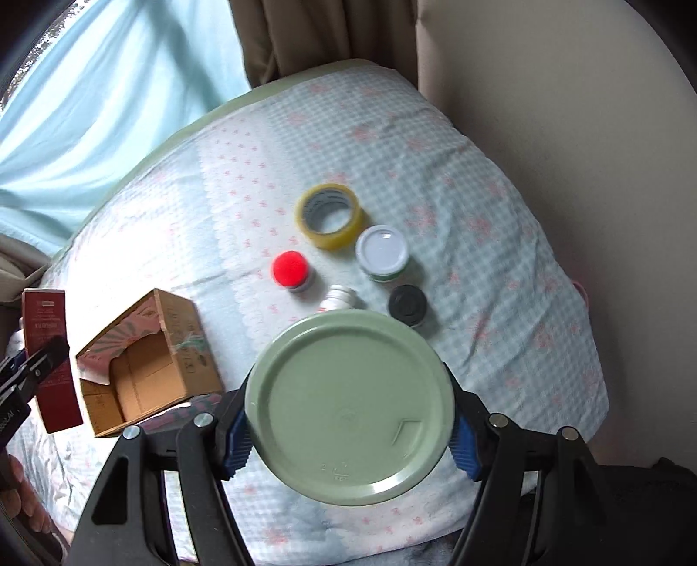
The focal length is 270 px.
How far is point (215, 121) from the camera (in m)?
0.49
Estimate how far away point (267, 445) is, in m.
0.08
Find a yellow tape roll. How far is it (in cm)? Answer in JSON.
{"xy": [327, 197], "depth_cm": 40.1}
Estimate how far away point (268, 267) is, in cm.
40.7
